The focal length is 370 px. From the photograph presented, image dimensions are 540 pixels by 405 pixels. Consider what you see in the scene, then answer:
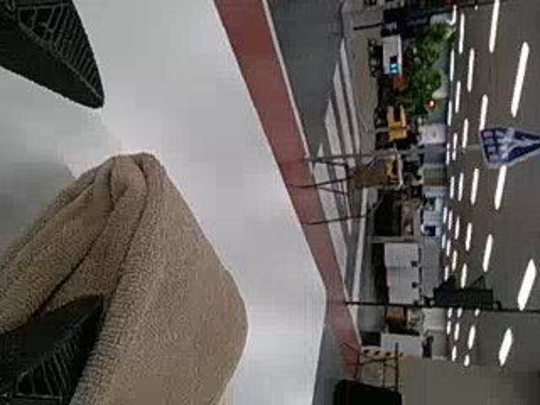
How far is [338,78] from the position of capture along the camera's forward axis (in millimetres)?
5385

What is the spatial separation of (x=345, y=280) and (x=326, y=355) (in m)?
1.40

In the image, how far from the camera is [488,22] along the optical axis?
7170 mm

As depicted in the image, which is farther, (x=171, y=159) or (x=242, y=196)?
(x=242, y=196)

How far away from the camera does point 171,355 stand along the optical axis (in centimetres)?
21.0

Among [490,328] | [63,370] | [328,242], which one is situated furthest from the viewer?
[490,328]

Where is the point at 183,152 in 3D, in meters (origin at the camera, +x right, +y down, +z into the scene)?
(-0.079, -0.045, 0.329)

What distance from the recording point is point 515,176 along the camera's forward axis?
5.93 m

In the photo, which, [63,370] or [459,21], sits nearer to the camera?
[63,370]

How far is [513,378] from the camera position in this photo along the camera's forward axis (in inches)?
217.26

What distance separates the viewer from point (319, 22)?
4.52 metres

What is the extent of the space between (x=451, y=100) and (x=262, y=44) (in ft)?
28.35

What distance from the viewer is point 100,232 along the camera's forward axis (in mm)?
192

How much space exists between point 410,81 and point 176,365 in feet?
35.16

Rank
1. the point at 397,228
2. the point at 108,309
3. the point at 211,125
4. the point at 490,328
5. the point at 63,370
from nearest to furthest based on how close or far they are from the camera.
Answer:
1. the point at 63,370
2. the point at 108,309
3. the point at 211,125
4. the point at 490,328
5. the point at 397,228

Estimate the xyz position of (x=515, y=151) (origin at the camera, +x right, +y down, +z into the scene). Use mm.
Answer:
(1901, -400, 2921)

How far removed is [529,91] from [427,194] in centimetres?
353.4

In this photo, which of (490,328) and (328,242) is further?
(490,328)

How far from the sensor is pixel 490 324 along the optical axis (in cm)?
718.6

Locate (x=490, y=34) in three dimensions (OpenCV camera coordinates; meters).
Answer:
(4.185, -3.205, 7.127)

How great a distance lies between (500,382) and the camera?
5424mm

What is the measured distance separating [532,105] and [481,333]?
4.81 metres

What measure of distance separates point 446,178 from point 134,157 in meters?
9.34
